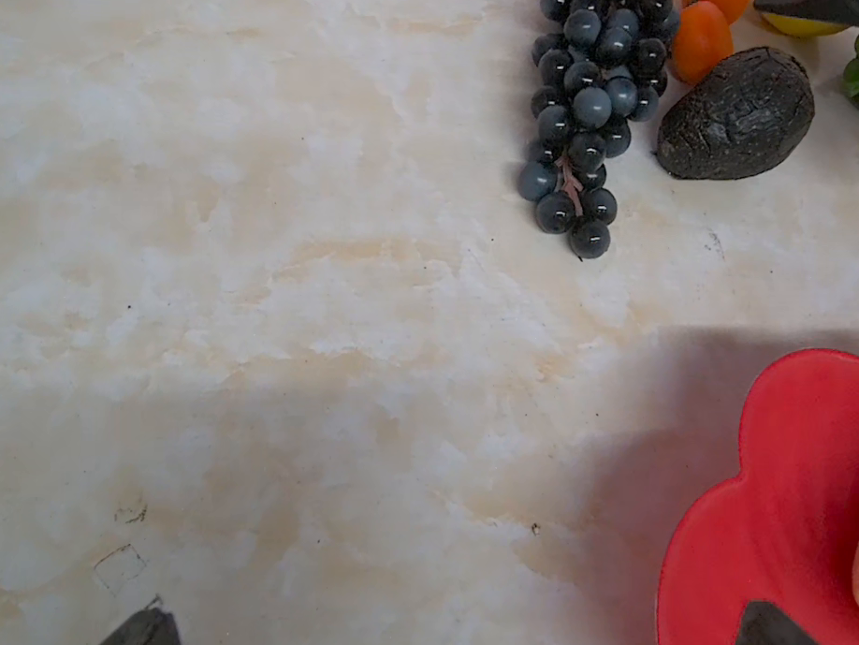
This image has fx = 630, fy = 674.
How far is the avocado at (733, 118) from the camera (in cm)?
31.2
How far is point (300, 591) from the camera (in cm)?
21.1
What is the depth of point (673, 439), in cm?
26.6
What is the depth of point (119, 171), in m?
0.271
